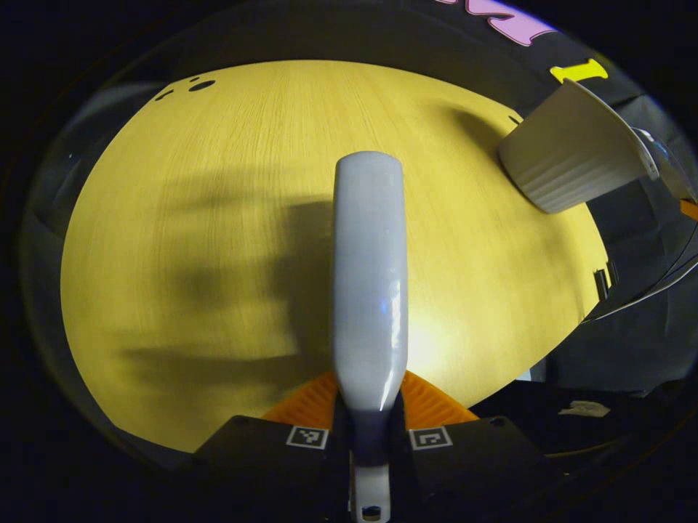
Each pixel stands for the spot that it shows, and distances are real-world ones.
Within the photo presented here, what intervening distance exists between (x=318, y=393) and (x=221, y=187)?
0.21 meters

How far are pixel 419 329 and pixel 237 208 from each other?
0.20m

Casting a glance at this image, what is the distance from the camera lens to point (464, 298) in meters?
0.21

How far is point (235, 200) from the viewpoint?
0.19 meters

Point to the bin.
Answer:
[571, 160]

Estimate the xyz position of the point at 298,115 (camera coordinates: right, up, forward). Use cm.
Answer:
(-6.8, 20.5, 23.2)

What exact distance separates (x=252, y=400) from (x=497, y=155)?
1.636ft

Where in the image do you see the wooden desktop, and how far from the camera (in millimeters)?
(211, 217), 177 millimeters

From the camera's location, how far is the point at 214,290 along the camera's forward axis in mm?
161

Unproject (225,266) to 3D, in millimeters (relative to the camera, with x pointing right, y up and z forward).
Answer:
(-100, -4, 169)

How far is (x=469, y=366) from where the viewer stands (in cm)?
19.1

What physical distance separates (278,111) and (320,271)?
24.1 centimetres

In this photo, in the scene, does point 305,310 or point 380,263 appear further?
point 305,310

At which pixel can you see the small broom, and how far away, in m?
(369, 276), 0.099 m

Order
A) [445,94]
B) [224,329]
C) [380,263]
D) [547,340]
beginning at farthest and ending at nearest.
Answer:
[445,94] → [547,340] → [224,329] → [380,263]

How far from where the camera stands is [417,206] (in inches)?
8.96

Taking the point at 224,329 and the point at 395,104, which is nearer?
the point at 224,329

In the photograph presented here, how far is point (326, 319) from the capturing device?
17.5cm

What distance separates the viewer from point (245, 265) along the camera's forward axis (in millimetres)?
173

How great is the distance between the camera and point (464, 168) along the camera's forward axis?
265 millimetres
